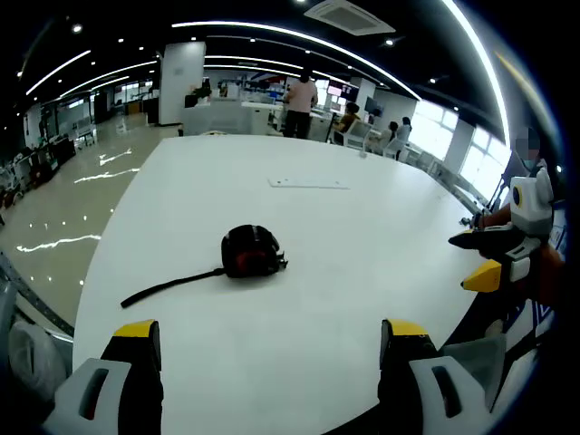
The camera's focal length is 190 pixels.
- Work out how far the spot at pixel [307, 293] is from the camera's viewpoint.
- 304 millimeters
- How far is the spot at pixel [319, 343] from me, looking through this camera?
- 240 millimeters
- Quick one: depth of the spot at pixel [372, 273]?
- 360 millimeters
- Can you estimate how far the spot at pixel [393, 89] is from the spot at pixel [307, 293]?
- 7708 millimeters
- What distance separates the spot at pixel [175, 268] from the camera?
- 289 millimeters
